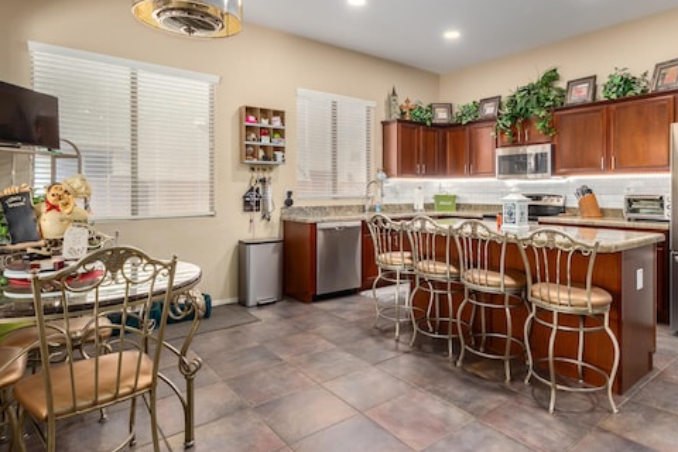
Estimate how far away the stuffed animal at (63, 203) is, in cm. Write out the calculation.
Opposite edges: (63, 180), (63, 238)
Real size ≈ 29.3 cm
Apparent size = 238 - 180 = 58 px
Focal length ≈ 420 px
Distance = focal length * real size / apparent size = 420 * 29.3 / 58 = 212.2 cm
